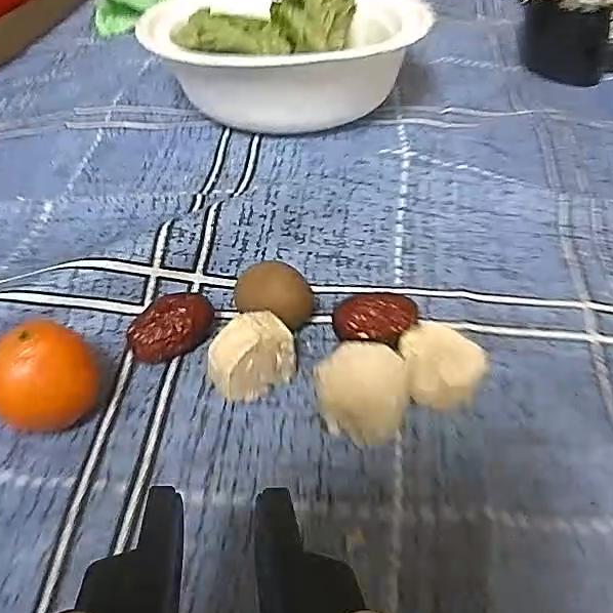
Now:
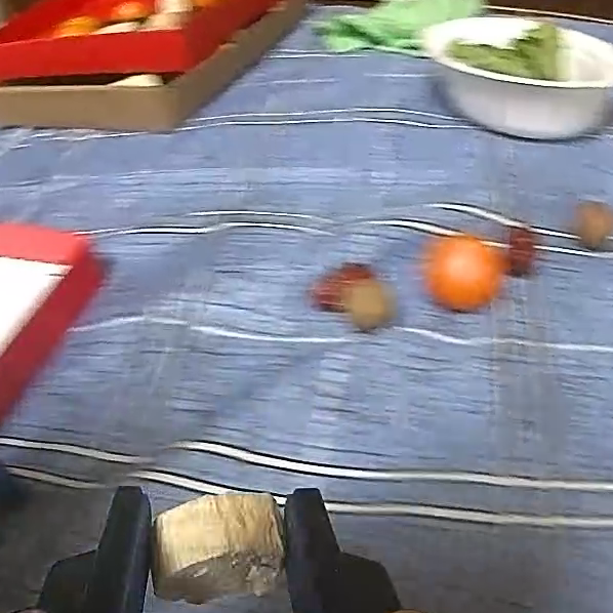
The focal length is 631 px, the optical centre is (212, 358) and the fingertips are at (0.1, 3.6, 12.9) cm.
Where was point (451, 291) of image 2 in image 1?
[11, 410]
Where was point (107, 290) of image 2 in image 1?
out of view
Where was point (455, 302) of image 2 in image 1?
[21, 427]
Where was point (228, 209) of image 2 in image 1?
out of view
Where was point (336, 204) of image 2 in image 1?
out of view
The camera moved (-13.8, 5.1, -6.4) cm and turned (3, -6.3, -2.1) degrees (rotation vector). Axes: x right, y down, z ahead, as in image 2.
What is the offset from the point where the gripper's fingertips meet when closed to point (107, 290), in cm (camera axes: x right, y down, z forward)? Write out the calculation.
Match in image 1: out of view, so can't triangulate
Estimated depth ≈ 31.4 cm
Right of the camera = (x - centre x) × depth / focal length = (107 - 212) × 31.4 / 631 = -5.2 cm
Down from the camera = (y - centre y) × depth / focal length = (290 - 358) × 31.4 / 631 = -3.4 cm
Offset = (right, down, depth) - fingertips = (-5.2, -3.4, 31.4) - (0.1, 3.6, 12.9) = (-5.3, -7.0, 18.5) cm
Between the fingers? no
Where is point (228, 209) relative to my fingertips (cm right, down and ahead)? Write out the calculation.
Match in image 1: out of view, so can't triangulate
Estimated depth ≈ 34.9 cm
Right of the camera ≈ 0.9 cm
Down from the camera ≈ -8.4 cm
Offset = (right, down, depth) - fingertips = (0.9, -8.4, 34.9) - (0.1, 3.6, 12.9) = (0.8, -12.0, 22.0) cm
Between the fingers? no
